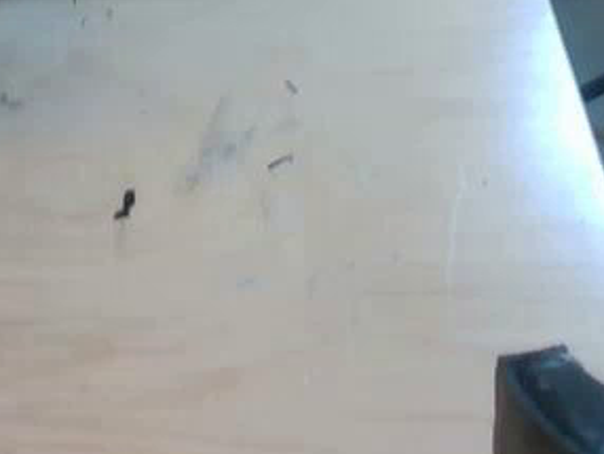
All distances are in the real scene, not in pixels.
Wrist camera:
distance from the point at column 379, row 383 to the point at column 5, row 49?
Around 19.9 cm, point to point.
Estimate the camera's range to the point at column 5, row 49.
I'd say 48.4 cm.
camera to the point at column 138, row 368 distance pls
39.6 cm or so.
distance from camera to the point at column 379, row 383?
I'd say 39.4 cm.
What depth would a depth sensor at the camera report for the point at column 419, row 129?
About 45.9 cm from the camera.
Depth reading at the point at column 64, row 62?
Depth: 48.0 cm.
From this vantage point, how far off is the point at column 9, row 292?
The point at column 9, row 292 sits about 41.3 cm away.
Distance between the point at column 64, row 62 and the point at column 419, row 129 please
It comes to 13.5 cm.
